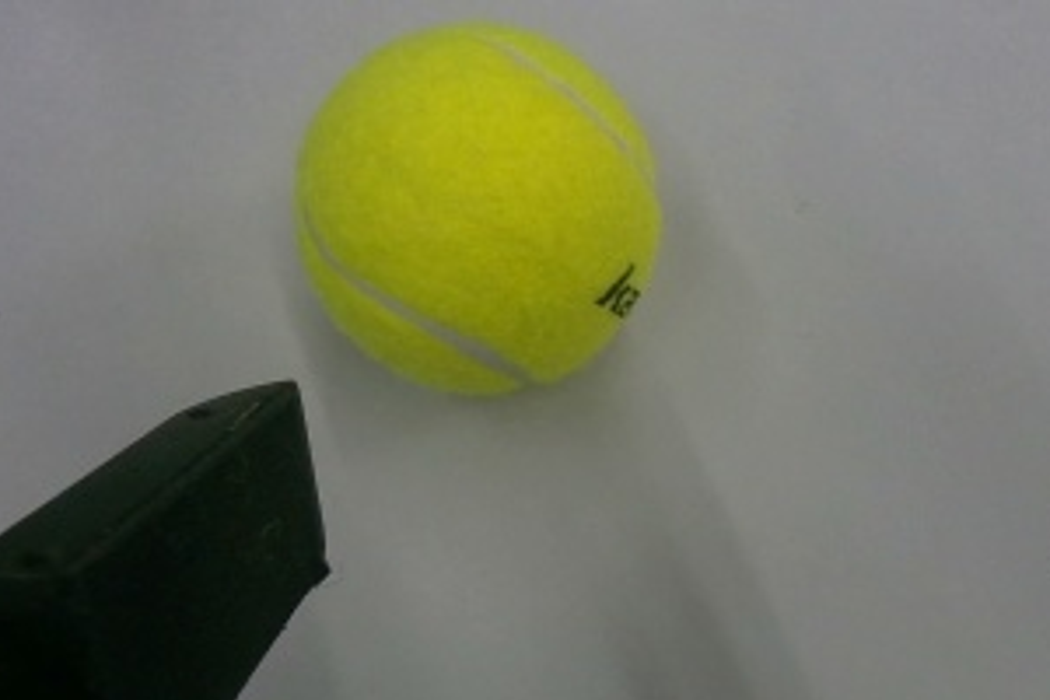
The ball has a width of 61 mm.
